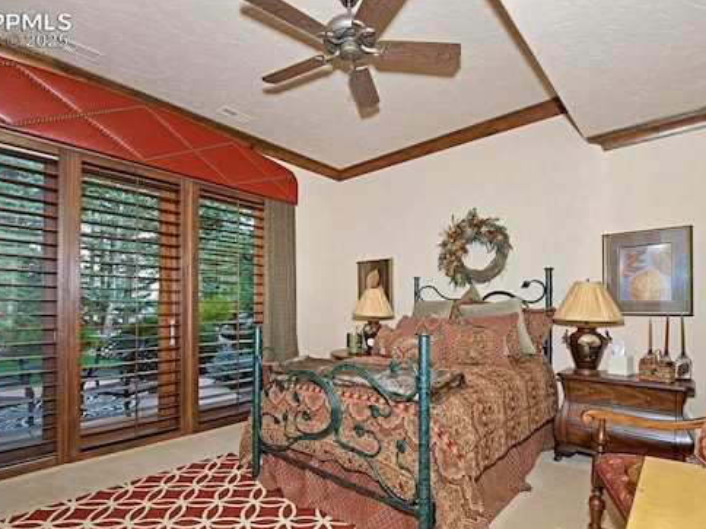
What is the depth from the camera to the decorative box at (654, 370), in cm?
294.3
